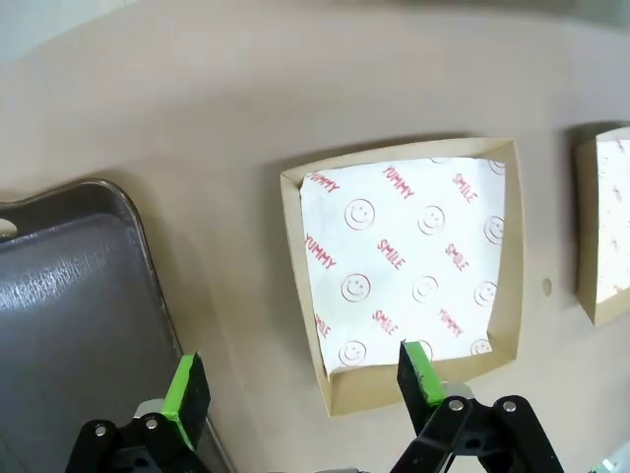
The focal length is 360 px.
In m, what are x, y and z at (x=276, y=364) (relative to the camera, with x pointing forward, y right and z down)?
(0.218, -0.021, 0.077)

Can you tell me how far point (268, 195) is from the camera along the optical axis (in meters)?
0.20

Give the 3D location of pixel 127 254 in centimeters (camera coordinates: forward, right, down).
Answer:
(19.0, -10.6, 0.6)

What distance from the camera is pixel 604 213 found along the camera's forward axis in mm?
223

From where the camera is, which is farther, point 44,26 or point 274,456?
point 274,456

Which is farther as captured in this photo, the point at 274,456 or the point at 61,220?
the point at 274,456

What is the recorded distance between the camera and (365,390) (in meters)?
0.21

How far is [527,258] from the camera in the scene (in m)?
0.22

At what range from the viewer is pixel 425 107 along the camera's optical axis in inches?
7.70

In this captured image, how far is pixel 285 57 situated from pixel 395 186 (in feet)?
0.32

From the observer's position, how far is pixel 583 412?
27.6cm

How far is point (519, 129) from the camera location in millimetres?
203

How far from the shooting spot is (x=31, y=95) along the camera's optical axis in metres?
0.17

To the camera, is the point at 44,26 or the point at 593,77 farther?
the point at 593,77

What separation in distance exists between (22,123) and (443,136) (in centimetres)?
27.1

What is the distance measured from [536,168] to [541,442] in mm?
201

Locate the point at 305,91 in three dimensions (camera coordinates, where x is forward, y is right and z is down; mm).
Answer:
(187, -2, -85)

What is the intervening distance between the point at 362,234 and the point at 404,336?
0.246 feet

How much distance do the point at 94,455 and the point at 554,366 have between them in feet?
1.09

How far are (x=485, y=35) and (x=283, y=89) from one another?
0.465 feet

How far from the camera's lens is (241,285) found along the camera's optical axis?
206 mm
